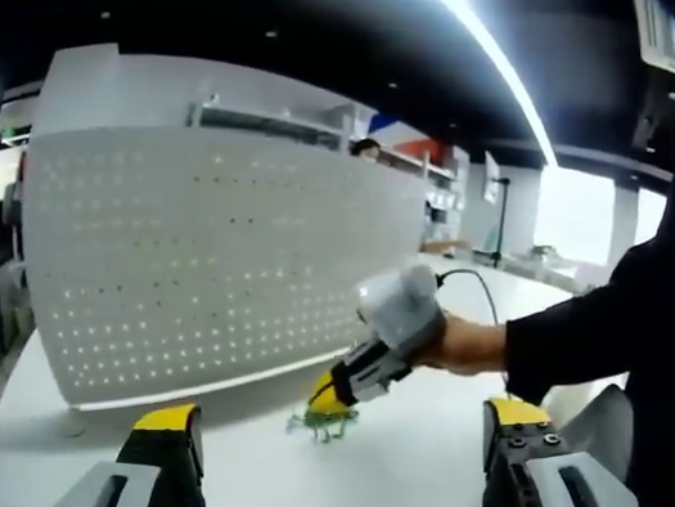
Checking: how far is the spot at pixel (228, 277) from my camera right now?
Maybe 0.35 metres.

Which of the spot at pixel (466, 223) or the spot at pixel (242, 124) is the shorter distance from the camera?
The spot at pixel (242, 124) is closer.

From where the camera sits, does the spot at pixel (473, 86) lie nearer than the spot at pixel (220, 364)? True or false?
false

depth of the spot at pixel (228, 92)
That's 2.34 metres.

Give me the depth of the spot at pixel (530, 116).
2.39 metres.

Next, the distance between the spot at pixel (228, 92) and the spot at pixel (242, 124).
Looks like 0.52 metres.

